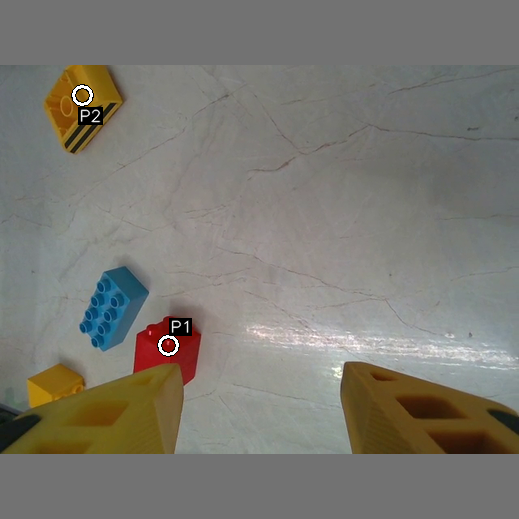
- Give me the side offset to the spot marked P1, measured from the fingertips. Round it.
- The lateral shift required before the jaws line up with the spot marked P1 is 6 cm to the left.
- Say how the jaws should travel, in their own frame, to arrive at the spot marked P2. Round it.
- From the current fingertip position, the spot marked P2 is reached by moving 12 cm to the left, 8 cm up and 17 cm forward.
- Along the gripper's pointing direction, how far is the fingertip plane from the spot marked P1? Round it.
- Along where the gripper points, the separation between its tips and the spot marked P1 is 9 cm.
